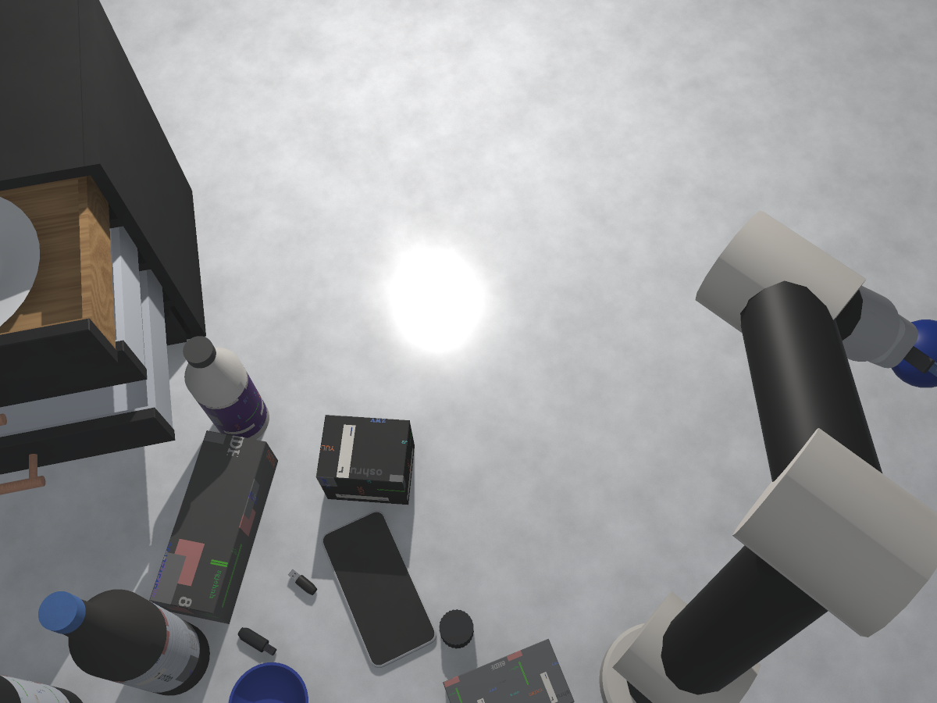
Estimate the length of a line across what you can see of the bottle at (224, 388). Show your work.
True size: about 6.0 cm
Edge pixels: (200, 406), (246, 372)
Size in the image = sqrt((246 - 200)^2 + (406 - 372)^2) = 57 px
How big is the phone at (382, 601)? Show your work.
True size: about 15.7 cm
Edge pixels: (348, 523), (406, 654)
Size in the image = sqrt((406 - 348)^2 + (654 - 523)^2) = 143 px
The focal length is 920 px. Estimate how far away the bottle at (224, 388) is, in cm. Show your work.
Distance from the camera = focal length * true size / size in the image = 920 * 6.0 / 57 = 96.8 cm
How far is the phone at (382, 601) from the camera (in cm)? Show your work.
Distance from the camera = focal length * true size / size in the image = 920 * 15.7 / 143 = 101.0 cm
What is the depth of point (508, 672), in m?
0.909
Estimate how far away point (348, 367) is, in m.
1.131
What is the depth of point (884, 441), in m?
1.082
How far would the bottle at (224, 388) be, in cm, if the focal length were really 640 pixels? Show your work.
Distance from the camera = focal length * true size / size in the image = 640 * 6.0 / 57 = 67.4 cm
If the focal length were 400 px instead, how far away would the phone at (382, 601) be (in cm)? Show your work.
Distance from the camera = focal length * true size / size in the image = 400 * 15.7 / 143 = 43.9 cm
